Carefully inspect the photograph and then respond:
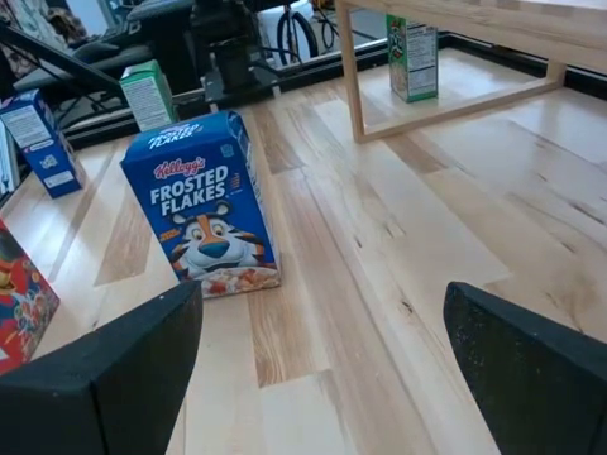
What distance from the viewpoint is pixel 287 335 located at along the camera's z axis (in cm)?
26.4

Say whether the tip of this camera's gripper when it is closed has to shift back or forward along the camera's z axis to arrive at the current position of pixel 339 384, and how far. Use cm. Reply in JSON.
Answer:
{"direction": "forward", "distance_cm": 11.8}

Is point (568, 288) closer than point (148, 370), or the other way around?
point (148, 370)

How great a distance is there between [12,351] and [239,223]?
0.608ft

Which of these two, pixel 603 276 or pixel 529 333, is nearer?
pixel 529 333

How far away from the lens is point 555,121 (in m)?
0.426

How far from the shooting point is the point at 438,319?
25.2 centimetres

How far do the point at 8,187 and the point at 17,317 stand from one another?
0.408 metres

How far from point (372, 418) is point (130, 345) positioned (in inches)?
6.75

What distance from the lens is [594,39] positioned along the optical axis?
13.2 cm

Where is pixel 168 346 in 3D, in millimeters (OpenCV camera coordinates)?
(-27, 24, 82)

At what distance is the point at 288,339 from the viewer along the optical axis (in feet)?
0.856

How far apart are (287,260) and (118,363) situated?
26.5 cm

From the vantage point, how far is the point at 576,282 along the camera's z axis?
0.254 meters

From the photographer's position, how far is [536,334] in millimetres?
76

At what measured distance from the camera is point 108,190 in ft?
1.696

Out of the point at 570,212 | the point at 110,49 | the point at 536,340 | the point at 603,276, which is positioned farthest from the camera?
the point at 110,49

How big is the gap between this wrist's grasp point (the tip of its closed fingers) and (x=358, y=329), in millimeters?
157

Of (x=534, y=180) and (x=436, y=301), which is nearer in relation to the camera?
(x=436, y=301)

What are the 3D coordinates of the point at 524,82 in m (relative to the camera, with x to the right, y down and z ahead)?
(0.278, -0.183, 0.529)

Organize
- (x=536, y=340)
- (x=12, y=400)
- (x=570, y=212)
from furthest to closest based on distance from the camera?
(x=570, y=212)
(x=536, y=340)
(x=12, y=400)

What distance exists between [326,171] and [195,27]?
0.364m

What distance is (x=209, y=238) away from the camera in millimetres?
281

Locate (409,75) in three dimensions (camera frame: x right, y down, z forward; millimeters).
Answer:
(134, -195, 532)

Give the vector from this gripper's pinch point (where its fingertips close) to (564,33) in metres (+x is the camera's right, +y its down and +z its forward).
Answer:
(0.083, -0.086, 0.035)

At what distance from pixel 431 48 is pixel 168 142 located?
0.404 metres

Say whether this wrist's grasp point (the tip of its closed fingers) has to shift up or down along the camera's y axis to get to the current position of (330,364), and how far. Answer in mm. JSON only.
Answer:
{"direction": "down", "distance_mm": 61}
